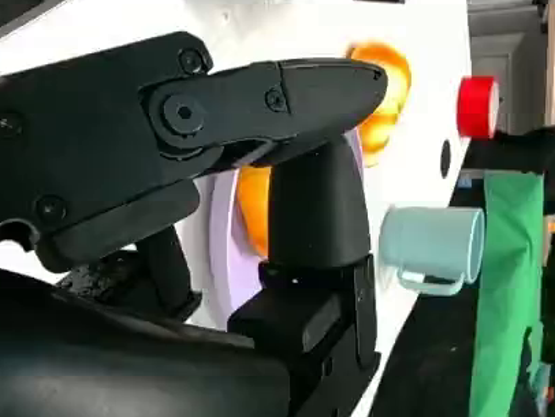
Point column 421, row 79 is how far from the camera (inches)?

26.0 inches

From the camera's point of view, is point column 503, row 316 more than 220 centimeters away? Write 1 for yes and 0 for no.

0

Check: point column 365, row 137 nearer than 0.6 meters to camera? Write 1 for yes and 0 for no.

1

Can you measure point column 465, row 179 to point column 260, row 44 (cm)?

98.4 centimeters

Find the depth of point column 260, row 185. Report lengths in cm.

31.4 centimeters

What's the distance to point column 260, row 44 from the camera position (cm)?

35.4 centimeters

